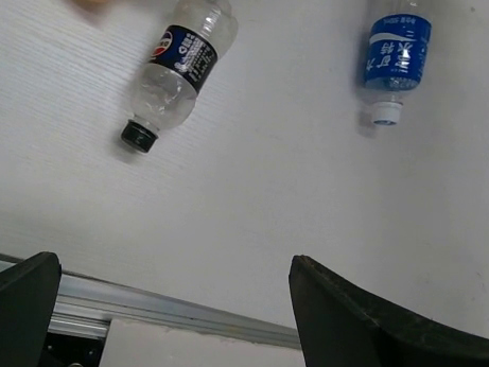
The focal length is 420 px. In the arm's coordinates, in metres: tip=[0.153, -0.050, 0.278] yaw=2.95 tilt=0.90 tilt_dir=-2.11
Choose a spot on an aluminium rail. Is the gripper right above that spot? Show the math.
Aluminium rail: at (173, 313)
Going straight down, the gripper lands at: (75, 218)
Offset right in the picture: about 0.101 m
Offset up in the picture: about -0.104 m
Picture right, in the arm's axes = (cos(yaw), sin(yaw)) = (cos(2.95), sin(2.95)) = (-0.982, 0.190)
Picture up, in the arm's axes = (-sin(yaw), cos(yaw)) = (-0.190, -0.982)
Move = offset right * picture right + offset up * picture up = 0.101 * (-0.982, 0.190) + (-0.104) * (-0.190, -0.982) = (-0.079, 0.121) m
Target = tip + move = (0.153, -0.050) + (-0.079, 0.121) = (0.074, 0.071) m
Length of the move = sqrt((-0.079)^2 + 0.121^2) = 0.145 m
Lined up (within 0.02 m)? 0.145 >= 0.02, so no
